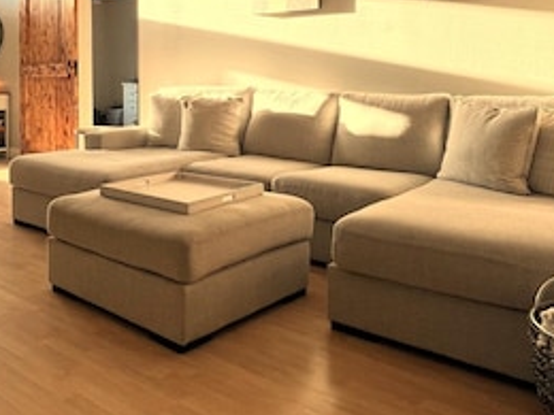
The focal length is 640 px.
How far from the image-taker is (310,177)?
11.7 feet

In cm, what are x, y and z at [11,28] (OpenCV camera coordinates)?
(-302, -204, 669)

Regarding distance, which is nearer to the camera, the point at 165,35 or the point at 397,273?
the point at 397,273

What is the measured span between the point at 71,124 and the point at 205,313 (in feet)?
14.4

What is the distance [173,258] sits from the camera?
7.74ft

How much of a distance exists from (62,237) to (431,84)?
8.22 feet

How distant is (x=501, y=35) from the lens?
389cm

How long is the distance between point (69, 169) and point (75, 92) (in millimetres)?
2748

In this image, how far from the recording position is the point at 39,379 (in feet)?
6.93

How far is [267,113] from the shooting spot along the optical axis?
432 cm

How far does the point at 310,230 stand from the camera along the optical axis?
3046mm

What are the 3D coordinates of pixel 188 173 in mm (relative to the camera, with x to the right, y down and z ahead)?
(-535, -206, 3749)

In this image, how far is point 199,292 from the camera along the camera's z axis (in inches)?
95.5

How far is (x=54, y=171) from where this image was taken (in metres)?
3.74

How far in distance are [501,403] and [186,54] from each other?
12.5 ft

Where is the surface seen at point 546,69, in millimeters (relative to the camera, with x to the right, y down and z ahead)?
(1425, -780, 3800)

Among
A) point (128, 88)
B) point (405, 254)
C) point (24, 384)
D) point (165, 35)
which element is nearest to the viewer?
point (24, 384)

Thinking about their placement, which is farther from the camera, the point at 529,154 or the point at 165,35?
the point at 165,35

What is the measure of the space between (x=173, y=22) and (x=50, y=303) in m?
3.21

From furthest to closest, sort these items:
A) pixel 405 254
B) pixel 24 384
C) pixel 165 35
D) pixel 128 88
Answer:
pixel 128 88, pixel 165 35, pixel 405 254, pixel 24 384

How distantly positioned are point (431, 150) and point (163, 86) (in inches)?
103

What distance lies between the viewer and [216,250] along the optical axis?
8.07 feet
